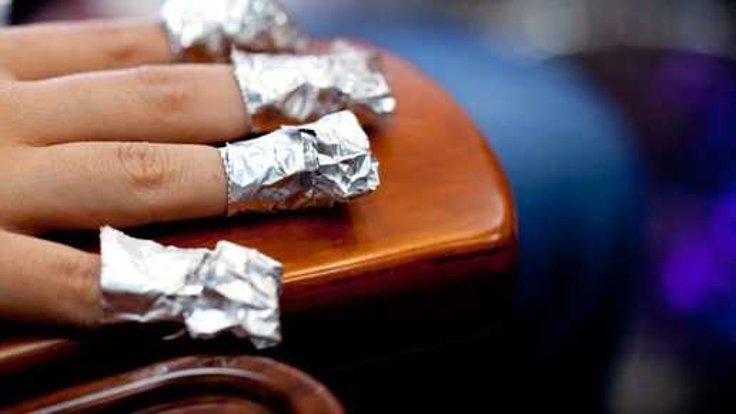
So how long's the silver foil wrap located at (191,287)?
1: 1.6 centimeters
2: 4.0 centimeters
3: 2.5 centimeters
4: 6.4 centimeters
2
Tell me how wide the silver foil wrap located at (191,287) is. Use cm.
1.9 centimeters
Depth to the silver foil wrap located at (191,287), please.
1: 105.5 centimeters
2: 26.2 centimeters
3: 66.3 centimeters
4: 41.7 centimeters
2
